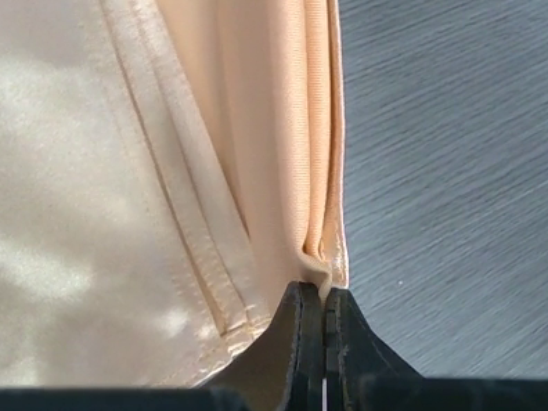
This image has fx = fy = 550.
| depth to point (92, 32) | 0.165 m. |
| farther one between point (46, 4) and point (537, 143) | Point (537, 143). |
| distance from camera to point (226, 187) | 0.179 m. |
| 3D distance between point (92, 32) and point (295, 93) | 0.061 m. |
